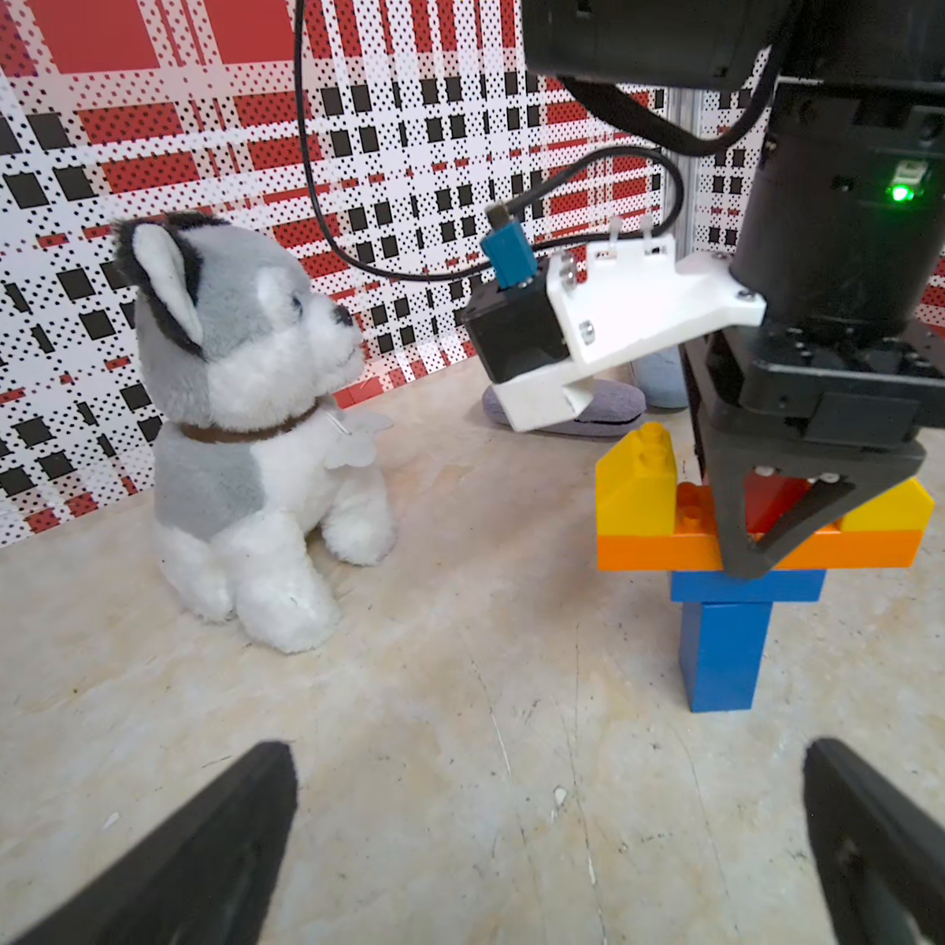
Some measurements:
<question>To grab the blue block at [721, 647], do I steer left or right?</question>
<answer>It's right for the blue block at [721, 647].</answer>
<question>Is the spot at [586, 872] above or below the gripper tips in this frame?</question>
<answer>In the frame, the spot at [586, 872] is below the gripper tips.</answer>
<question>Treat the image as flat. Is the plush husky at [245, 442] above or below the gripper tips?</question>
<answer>The plush husky at [245, 442] appears above the gripper tips in the image.</answer>
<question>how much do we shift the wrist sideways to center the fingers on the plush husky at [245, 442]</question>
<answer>It's 0.172 m to the left.</answer>
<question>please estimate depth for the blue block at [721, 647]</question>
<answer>The depth is 0.253 m.</answer>
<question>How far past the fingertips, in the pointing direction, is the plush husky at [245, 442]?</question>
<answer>Roughly 0.217 m ahead of the tips.</answer>
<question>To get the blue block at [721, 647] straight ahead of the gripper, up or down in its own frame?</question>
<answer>You'd move down.</answer>
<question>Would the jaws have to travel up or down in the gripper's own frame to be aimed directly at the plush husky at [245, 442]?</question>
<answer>It's down in the gripper's frame.</answer>
